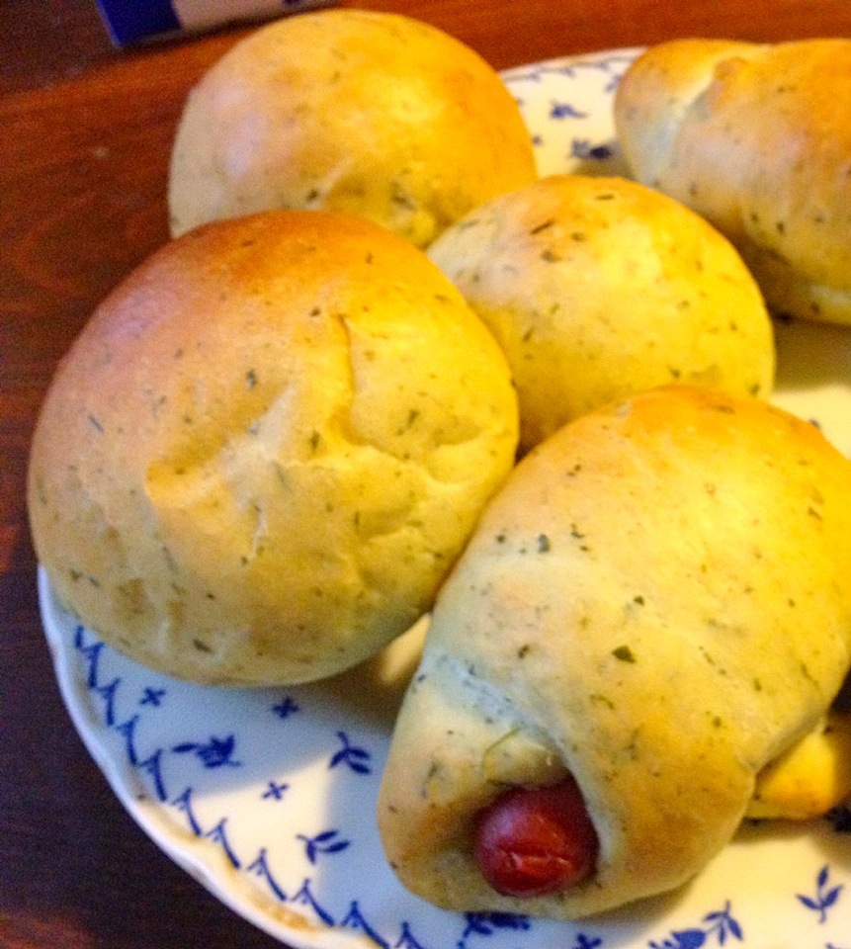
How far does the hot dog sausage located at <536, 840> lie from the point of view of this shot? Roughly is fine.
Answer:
0.22 m
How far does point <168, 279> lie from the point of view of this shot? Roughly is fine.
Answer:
0.25 m
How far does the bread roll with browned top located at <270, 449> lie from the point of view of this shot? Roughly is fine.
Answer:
0.24 m
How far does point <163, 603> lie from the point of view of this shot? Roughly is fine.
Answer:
0.24 m
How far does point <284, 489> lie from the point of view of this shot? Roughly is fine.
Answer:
0.24 m
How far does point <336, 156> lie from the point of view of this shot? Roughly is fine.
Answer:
0.30 m
